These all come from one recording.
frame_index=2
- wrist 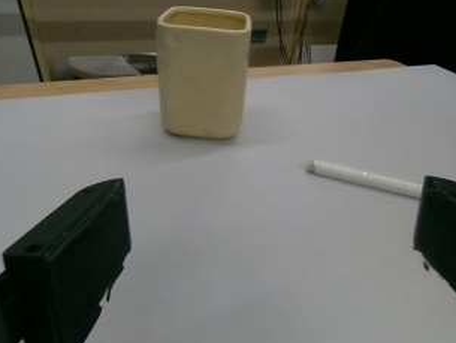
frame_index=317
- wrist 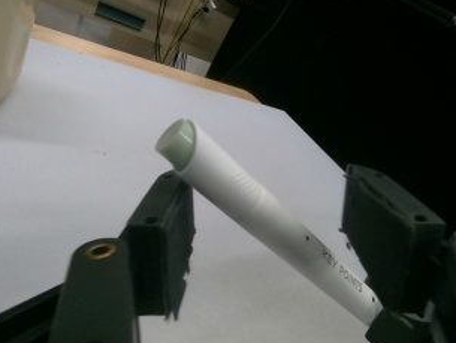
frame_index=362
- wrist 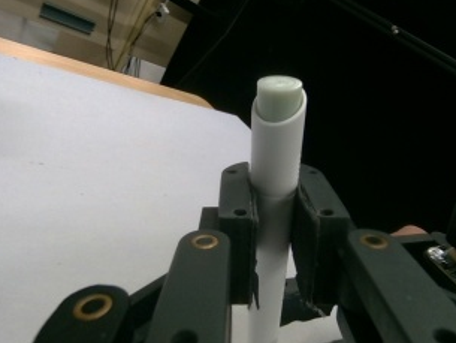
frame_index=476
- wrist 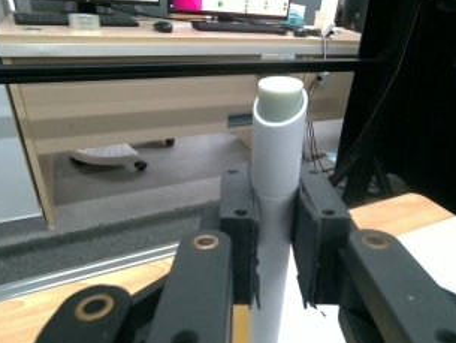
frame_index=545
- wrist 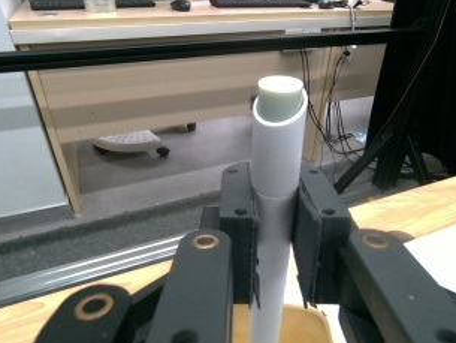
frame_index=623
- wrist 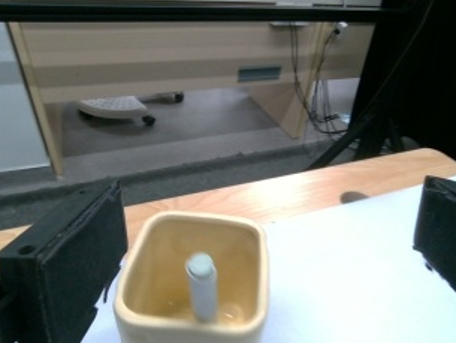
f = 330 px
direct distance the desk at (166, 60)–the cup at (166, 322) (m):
1.252
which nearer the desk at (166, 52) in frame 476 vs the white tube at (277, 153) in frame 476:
white tube
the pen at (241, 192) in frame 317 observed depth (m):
0.086
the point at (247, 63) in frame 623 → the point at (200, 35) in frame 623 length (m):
0.249
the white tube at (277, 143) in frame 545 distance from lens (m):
0.081
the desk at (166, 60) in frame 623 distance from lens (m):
1.284
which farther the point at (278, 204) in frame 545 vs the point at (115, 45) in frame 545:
point at (115, 45) in frame 545
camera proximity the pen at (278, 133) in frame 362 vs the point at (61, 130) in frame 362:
pen at (278, 133) in frame 362
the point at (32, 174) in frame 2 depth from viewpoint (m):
0.278
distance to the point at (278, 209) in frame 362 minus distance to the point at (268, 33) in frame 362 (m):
-1.433
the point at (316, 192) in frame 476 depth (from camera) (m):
0.087
